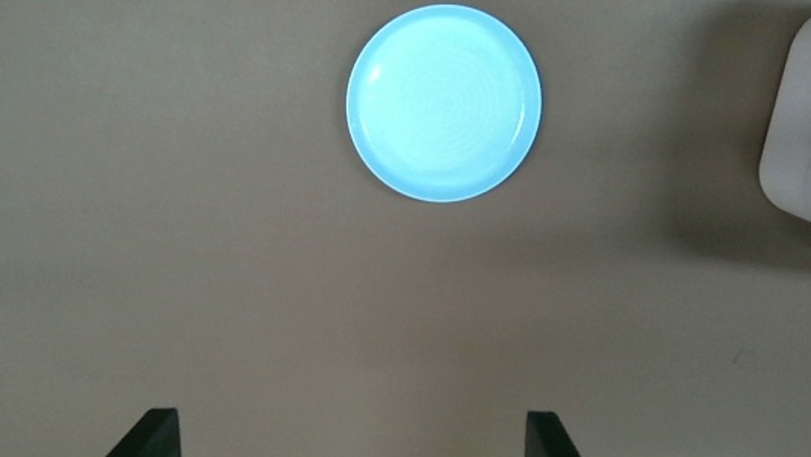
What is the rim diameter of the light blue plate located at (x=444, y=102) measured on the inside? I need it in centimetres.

17.3

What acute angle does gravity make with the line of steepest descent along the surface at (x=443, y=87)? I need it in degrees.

90

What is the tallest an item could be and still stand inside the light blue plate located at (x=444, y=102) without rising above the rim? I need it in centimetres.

1.1

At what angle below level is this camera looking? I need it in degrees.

77

